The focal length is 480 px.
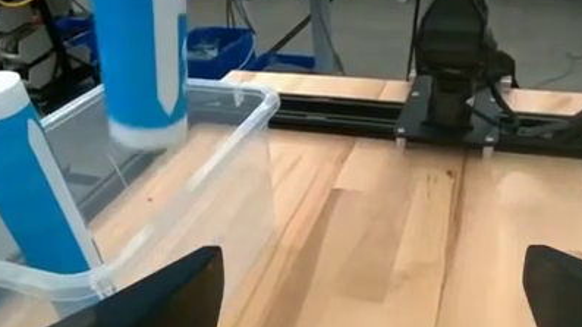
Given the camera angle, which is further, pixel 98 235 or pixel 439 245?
pixel 98 235

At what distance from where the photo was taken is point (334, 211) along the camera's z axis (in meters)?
0.510

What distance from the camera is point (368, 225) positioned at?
48.7cm

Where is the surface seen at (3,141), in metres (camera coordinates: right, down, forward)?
(-0.177, -0.013, 0.311)

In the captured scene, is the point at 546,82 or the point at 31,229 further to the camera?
the point at 546,82

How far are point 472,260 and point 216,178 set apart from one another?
0.252 meters

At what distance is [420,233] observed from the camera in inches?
18.30

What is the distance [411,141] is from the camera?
1.972ft

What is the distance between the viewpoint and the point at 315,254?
1.506ft

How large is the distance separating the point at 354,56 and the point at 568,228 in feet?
9.027

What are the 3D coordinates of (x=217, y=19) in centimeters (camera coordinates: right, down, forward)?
(-53.1, -105.7, 362.3)

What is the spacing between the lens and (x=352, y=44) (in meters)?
3.260

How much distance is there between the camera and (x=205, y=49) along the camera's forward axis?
3.098 m

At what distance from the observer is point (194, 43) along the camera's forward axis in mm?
3155

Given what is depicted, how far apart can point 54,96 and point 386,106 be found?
2732 mm

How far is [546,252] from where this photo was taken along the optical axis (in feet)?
0.311

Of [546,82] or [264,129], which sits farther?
[546,82]

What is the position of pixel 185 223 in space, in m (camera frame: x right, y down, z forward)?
(-0.069, 0.040, 0.320)

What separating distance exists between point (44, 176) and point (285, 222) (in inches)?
9.47

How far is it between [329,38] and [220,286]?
216.6 cm

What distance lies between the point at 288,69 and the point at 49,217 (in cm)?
231.3

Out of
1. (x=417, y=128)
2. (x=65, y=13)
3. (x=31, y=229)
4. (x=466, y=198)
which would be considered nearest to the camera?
(x=31, y=229)

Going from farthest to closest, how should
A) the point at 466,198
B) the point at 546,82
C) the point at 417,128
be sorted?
the point at 546,82 → the point at 417,128 → the point at 466,198
